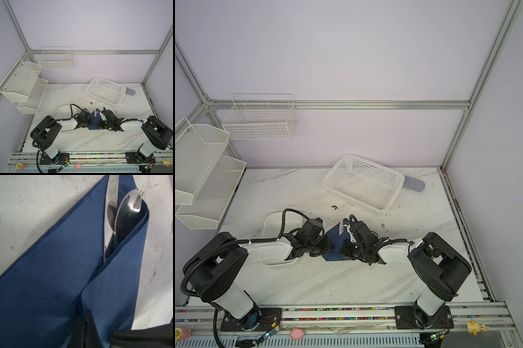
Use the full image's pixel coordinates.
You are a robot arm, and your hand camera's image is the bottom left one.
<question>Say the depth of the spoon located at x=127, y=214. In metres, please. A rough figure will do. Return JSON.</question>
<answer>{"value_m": 0.11}</answer>
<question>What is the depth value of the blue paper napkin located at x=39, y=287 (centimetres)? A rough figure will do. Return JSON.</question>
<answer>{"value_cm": 7}</answer>
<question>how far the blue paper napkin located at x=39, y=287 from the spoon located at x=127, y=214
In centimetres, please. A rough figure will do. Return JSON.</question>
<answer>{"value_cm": 11}</answer>
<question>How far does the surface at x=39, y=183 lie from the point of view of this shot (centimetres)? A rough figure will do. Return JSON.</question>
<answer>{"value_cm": 6}</answer>
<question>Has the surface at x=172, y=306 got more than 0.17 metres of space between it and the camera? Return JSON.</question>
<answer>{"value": true}</answer>
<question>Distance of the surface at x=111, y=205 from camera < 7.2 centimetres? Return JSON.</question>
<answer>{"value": false}</answer>
